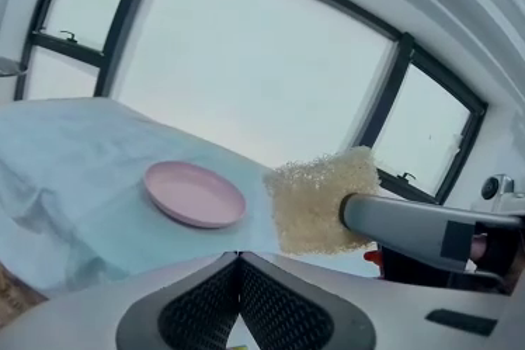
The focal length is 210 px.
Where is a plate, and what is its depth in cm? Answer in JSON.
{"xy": [187, 190], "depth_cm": 51.9}
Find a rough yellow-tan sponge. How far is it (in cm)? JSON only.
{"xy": [309, 193], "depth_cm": 14.1}
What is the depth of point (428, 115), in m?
1.163
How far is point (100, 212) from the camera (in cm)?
31.9
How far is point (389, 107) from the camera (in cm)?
113.6
